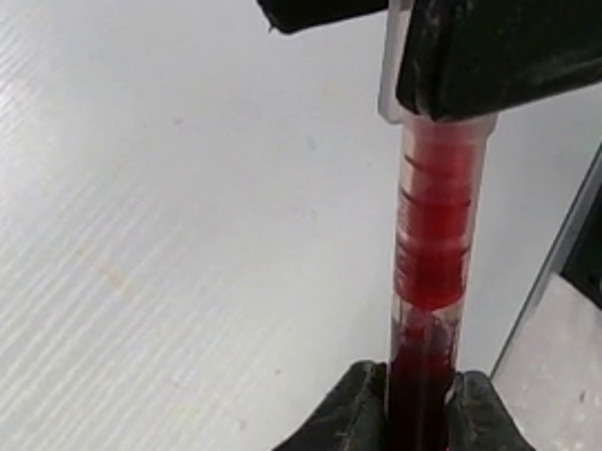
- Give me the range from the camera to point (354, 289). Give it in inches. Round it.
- Approx. 17 in
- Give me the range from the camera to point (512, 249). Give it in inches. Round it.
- Approx. 19 in
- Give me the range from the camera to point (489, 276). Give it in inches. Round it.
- Approx. 18 in
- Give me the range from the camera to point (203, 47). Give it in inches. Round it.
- Approx. 17 in
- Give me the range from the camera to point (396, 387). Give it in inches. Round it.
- Approx. 5 in
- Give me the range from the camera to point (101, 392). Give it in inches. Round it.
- Approx. 14 in
